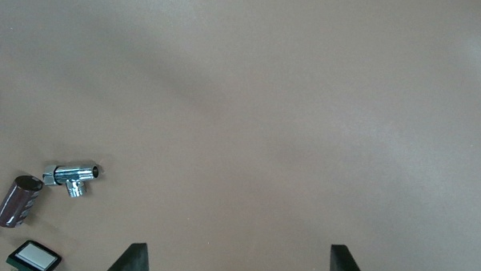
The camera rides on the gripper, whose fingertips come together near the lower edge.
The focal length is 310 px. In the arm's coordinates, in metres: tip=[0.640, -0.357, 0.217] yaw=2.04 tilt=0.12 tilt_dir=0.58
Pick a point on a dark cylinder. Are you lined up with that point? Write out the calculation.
Dark cylinder: pixel (21, 200)
Where the gripper would land: (247, 158)
Error right in the picture: about -0.273 m
Error up in the picture: about -0.043 m
Picture right, in the arm's axes = (cos(yaw), sin(yaw)) = (cos(2.04), sin(2.04)) = (-0.452, 0.892)
Picture up, in the arm's axes = (-sin(yaw), cos(yaw)) = (-0.892, -0.452)
Move = error right * picture right + error up * picture up = -0.273 * (-0.452, 0.892) + (-0.043) * (-0.892, -0.452) = (0.162, -0.224) m
Goal = tip + move = (0.640, -0.357) + (0.162, -0.224) = (0.802, -0.581) m
Distance to move = sqrt(0.162^2 + (-0.224)^2) = 0.276 m
Lined up (within 0.02 m)? 0.276 >= 0.02, so no
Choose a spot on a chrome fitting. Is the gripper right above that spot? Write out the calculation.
Chrome fitting: pixel (73, 177)
Where the gripper would land: (247, 158)
Error right in the picture: about -0.208 m
Error up in the picture: about -0.016 m
Picture right, in the arm's axes = (cos(yaw), sin(yaw)) = (cos(2.04), sin(2.04)) = (-0.452, 0.892)
Picture up, in the arm's axes = (-sin(yaw), cos(yaw)) = (-0.892, -0.452)
Move = error right * picture right + error up * picture up = -0.208 * (-0.452, 0.892) + (-0.016) * (-0.892, -0.452) = (0.108, -0.178) m
Goal = tip + move = (0.640, -0.357) + (0.108, -0.178) = (0.748, -0.535) m
Distance to move = sqrt(0.108^2 + (-0.178)^2) = 0.208 m
Lined up (within 0.02 m)? 0.208 >= 0.02, so no
